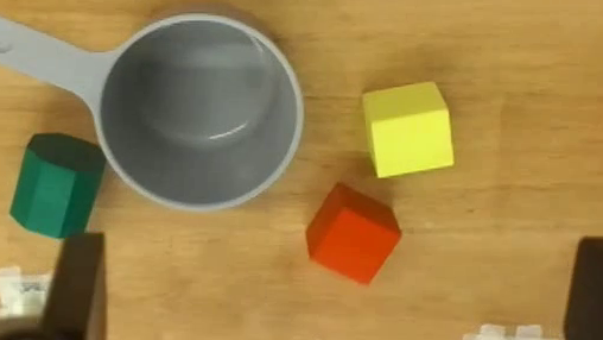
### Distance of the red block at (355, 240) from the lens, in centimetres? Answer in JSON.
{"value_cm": 40.6}

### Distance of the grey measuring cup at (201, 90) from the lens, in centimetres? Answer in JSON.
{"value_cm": 41.3}

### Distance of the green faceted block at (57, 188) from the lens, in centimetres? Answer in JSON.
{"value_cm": 39.8}

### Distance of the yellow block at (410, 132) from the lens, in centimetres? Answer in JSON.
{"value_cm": 38.6}

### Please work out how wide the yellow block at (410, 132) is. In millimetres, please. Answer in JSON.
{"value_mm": 36}

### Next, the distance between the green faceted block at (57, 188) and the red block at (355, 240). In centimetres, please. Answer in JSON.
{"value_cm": 14.0}

